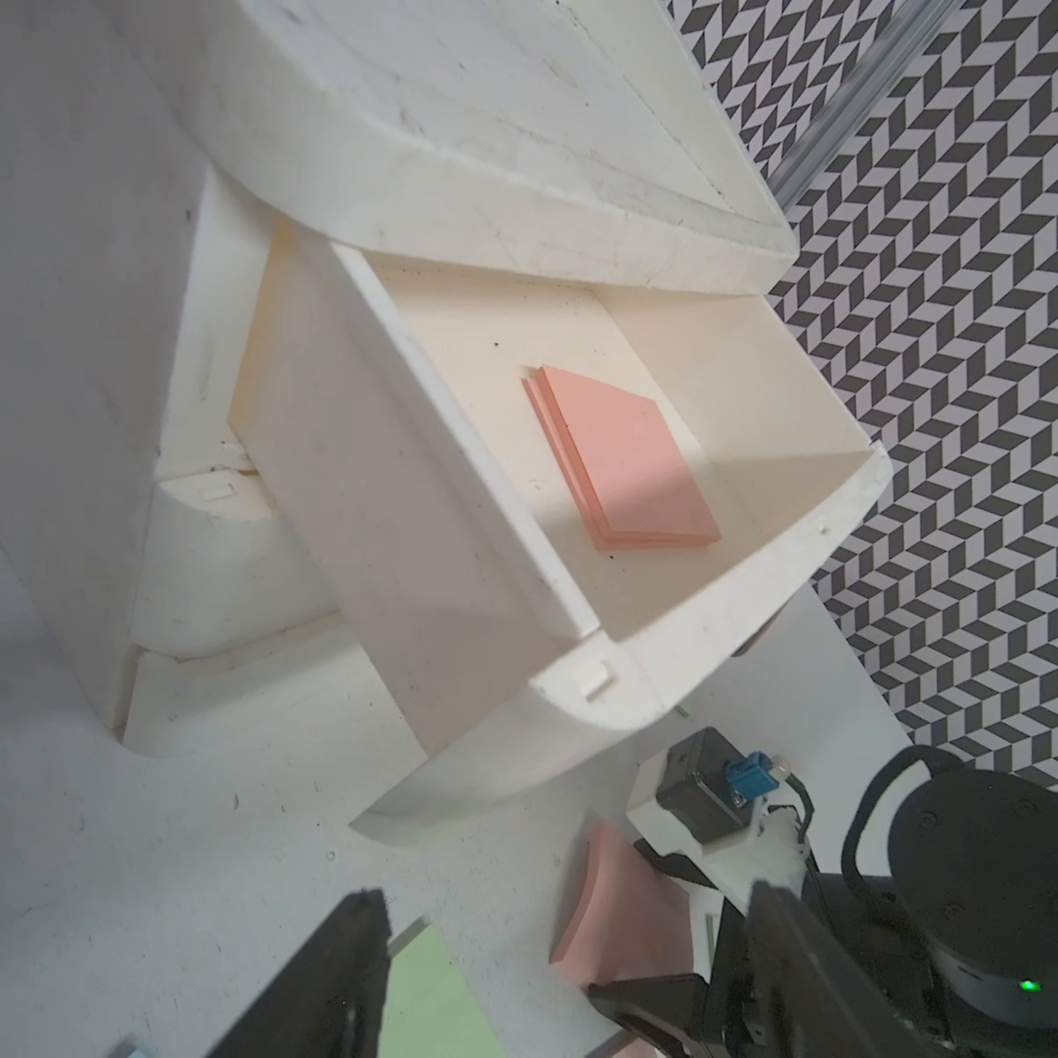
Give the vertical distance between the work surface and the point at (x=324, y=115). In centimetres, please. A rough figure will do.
approx. 25 cm
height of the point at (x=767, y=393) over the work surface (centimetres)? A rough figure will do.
approx. 20 cm
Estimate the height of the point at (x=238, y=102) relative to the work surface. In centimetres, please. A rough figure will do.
approx. 24 cm
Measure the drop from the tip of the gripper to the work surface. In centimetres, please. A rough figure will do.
approx. 20 cm
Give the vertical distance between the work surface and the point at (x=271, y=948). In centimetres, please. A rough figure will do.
approx. 0 cm
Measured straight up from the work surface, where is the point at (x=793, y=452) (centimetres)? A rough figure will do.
approx. 20 cm
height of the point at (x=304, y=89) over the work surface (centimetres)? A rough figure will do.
approx. 25 cm
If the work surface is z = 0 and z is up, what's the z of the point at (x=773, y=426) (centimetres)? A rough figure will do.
approx. 20 cm
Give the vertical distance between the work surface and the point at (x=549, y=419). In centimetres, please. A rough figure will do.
approx. 17 cm
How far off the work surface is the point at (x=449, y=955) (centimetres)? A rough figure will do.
approx. 0 cm
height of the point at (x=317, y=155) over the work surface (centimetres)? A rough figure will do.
approx. 24 cm
